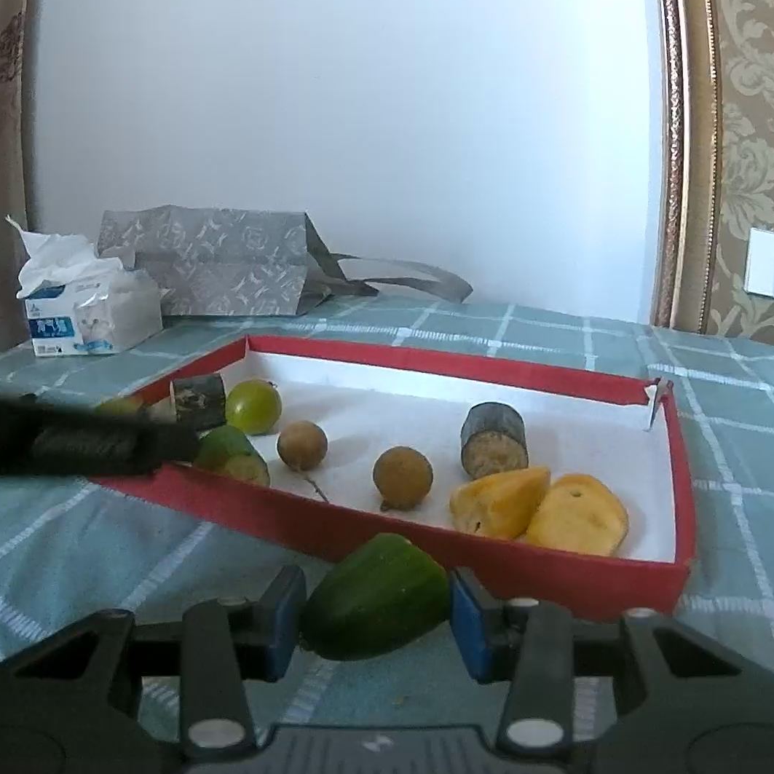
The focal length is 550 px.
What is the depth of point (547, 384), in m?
0.349
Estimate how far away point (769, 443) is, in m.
0.325
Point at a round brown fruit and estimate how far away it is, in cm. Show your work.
Location: (401, 475)
Endpoints: (403, 446), (403, 509)
Apparent size = 509 - 446 = 63 px
Physical size ≈ 3.0 cm
Distance = focal length × physical size / apparent size = 550 × 3.0 / 63 = 26.2 cm
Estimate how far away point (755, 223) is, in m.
0.552
